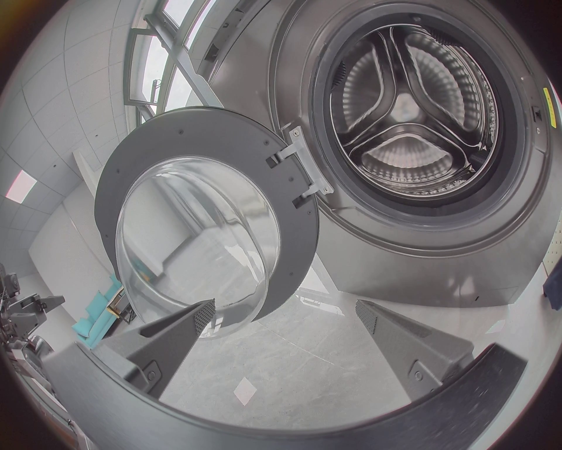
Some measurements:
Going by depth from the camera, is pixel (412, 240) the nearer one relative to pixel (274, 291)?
yes
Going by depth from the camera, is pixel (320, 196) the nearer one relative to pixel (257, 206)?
no
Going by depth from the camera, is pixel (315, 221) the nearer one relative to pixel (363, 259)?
yes
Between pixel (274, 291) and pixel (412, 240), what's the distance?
29.0 centimeters
